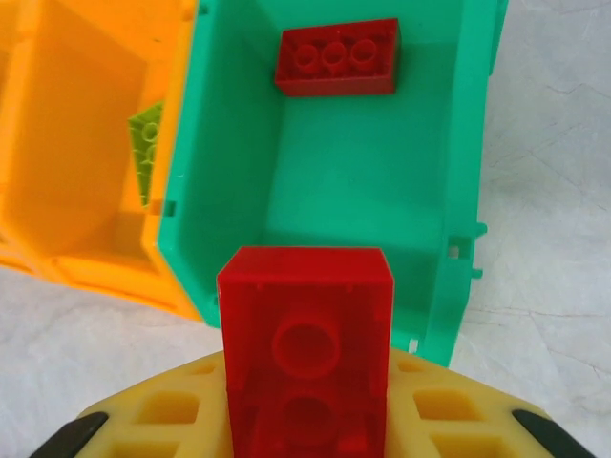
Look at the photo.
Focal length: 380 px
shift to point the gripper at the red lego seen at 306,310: left by 0 mm; up by 33 mm
